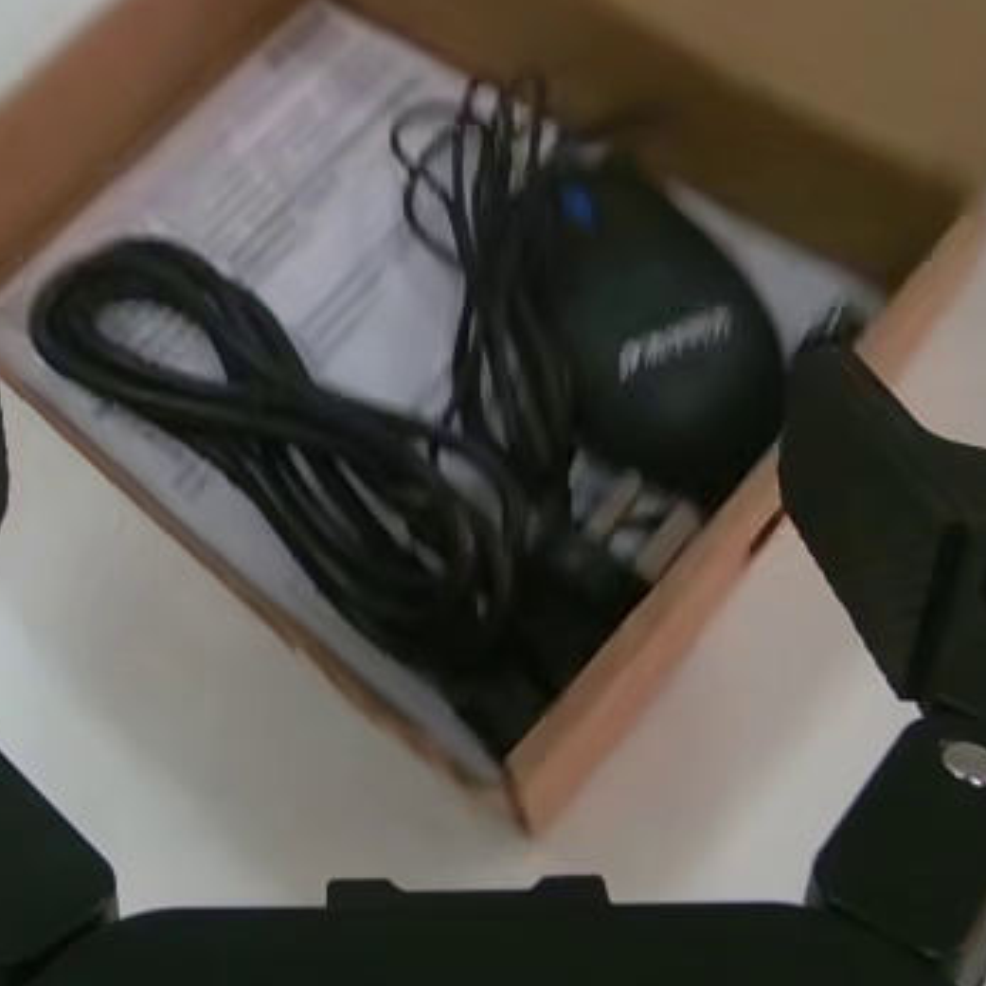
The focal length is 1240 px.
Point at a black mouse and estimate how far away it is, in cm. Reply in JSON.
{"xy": [649, 299], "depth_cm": 31.6}
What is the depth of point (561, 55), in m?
0.375
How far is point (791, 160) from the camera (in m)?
0.335
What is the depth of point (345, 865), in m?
0.302
